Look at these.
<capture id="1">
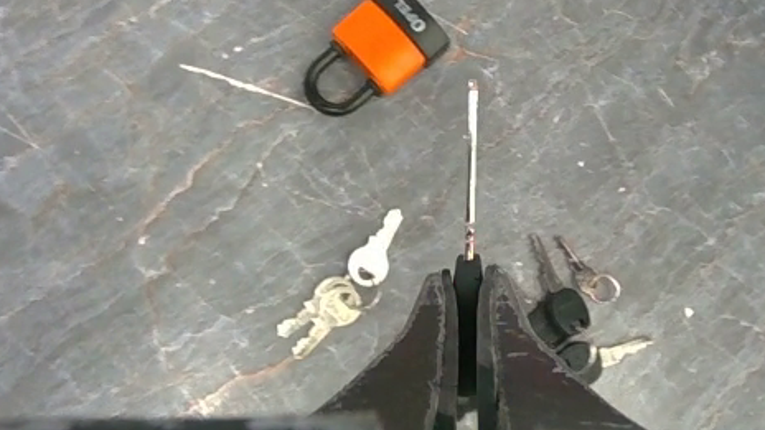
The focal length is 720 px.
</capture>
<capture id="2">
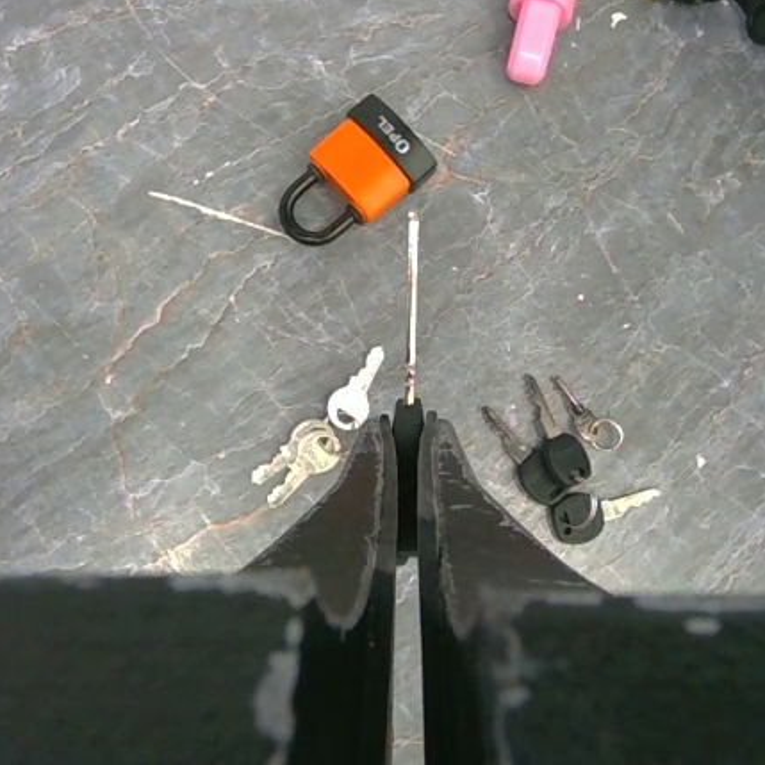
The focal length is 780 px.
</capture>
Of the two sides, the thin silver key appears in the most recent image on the right.
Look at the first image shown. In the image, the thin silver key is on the right.
